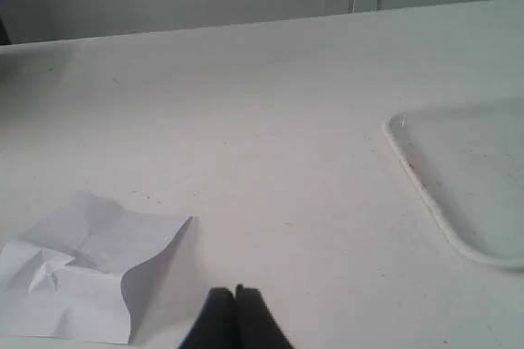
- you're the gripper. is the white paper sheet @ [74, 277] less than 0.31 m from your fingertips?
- Yes
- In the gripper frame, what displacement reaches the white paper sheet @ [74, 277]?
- 0.103 m left, 0.080 m down, 0.160 m forward
